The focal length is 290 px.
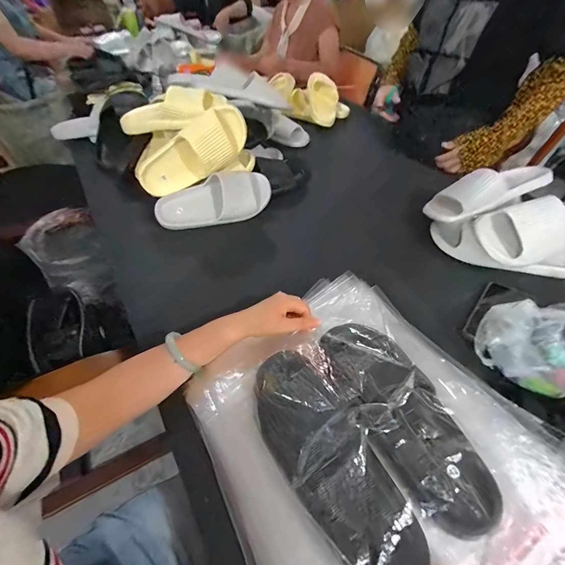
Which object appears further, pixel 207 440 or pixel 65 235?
pixel 65 235

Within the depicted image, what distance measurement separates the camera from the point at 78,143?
0.920 metres

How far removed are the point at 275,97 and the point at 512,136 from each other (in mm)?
772

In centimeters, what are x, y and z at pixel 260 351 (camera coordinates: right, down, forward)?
(-3.4, 10.7, 45.7)

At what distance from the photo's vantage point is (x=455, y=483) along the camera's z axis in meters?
0.277

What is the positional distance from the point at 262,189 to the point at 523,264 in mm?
541

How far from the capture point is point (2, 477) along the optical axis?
243 mm

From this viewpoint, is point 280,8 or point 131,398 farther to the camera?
point 280,8

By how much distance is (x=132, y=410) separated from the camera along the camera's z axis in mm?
387

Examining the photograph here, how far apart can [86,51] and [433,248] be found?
2286mm

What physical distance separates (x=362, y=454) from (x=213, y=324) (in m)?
0.253

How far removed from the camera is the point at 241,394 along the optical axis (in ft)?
1.296

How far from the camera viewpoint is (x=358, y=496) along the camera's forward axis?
0.970ft

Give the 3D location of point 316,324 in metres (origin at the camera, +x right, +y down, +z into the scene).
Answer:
(0.049, 0.062, 0.432)

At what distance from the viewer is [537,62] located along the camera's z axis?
31.33 inches

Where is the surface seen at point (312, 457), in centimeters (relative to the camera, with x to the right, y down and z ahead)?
(3.2, 18.6, 31.1)

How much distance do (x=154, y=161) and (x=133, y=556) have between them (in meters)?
0.675

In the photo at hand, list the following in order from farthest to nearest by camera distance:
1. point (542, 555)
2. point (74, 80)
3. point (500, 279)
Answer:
1. point (74, 80)
2. point (500, 279)
3. point (542, 555)

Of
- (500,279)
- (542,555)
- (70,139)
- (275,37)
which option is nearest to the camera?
(542,555)

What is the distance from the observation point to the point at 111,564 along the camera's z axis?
0.412m

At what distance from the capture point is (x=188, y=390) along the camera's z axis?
411mm

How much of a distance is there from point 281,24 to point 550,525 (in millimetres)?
2321

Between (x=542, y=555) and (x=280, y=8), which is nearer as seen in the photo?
(x=542, y=555)
